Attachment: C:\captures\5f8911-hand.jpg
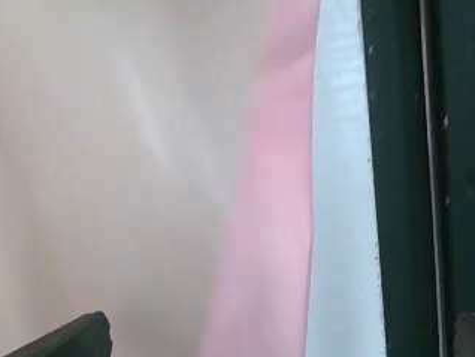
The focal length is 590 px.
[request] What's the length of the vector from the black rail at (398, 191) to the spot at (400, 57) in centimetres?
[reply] 6.5 cm
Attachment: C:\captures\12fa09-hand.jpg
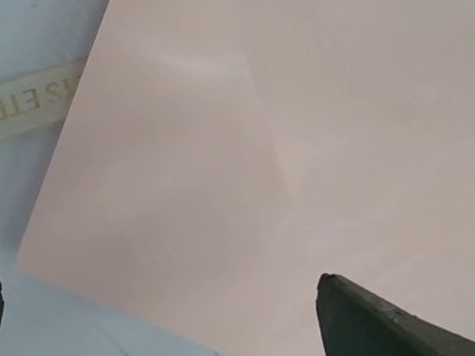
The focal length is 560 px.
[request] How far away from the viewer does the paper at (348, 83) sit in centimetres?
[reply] 26.9 cm
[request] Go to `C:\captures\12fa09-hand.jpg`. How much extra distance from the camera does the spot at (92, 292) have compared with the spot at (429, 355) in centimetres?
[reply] 18.7 cm
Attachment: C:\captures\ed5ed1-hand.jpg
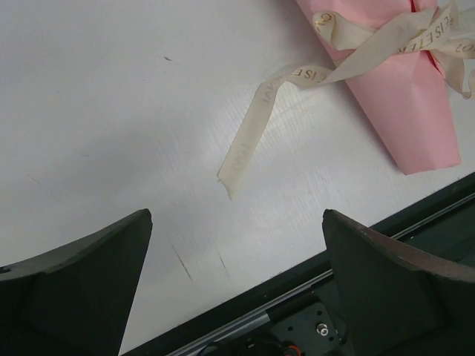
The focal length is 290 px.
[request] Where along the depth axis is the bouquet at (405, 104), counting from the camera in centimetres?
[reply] 28.6 cm
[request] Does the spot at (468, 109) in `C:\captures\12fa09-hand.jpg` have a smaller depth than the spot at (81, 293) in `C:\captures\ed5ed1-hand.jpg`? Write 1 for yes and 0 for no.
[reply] 0
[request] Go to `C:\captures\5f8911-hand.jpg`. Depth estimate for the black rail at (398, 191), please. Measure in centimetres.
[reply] 29.1 cm
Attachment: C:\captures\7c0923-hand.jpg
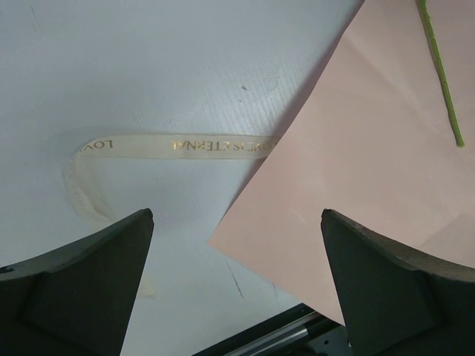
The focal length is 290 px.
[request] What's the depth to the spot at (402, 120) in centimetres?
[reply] 33.4 cm
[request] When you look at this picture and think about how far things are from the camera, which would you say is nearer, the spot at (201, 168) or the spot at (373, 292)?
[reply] The spot at (373, 292)
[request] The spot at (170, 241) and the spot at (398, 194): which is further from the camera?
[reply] The spot at (398, 194)
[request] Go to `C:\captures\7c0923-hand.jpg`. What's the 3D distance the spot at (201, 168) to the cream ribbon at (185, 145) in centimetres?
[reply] 2.8 cm
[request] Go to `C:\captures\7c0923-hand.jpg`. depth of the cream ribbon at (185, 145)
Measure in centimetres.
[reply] 28.9 cm
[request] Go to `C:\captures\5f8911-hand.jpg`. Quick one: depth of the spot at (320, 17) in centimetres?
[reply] 28.0 cm
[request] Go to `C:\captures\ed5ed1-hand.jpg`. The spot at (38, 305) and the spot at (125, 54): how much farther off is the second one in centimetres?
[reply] 21.8 cm
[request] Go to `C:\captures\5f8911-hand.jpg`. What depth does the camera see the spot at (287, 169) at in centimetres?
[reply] 28.1 cm
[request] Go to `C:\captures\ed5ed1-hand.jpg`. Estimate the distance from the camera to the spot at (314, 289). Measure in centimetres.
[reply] 35.6 cm
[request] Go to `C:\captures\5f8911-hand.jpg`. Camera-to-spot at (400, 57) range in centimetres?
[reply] 28.7 cm
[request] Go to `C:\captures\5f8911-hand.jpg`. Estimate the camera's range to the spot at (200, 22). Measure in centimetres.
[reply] 27.0 cm
